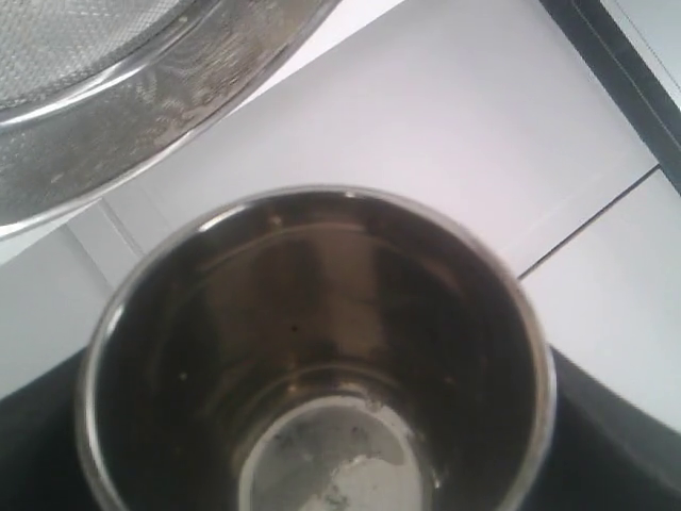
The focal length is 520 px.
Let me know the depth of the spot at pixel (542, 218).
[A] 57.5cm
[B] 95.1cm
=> B
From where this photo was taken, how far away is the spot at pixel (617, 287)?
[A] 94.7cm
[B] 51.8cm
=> A
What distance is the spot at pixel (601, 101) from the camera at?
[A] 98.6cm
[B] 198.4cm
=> A
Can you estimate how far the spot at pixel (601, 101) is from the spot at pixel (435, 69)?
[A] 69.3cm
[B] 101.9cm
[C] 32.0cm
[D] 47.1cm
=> C
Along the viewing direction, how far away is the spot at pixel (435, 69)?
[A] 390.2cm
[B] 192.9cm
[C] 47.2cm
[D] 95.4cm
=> D
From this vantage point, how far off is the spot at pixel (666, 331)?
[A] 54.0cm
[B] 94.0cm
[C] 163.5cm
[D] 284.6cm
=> B
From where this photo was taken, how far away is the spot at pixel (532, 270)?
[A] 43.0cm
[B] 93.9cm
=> B
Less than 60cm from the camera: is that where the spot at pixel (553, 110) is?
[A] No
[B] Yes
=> A
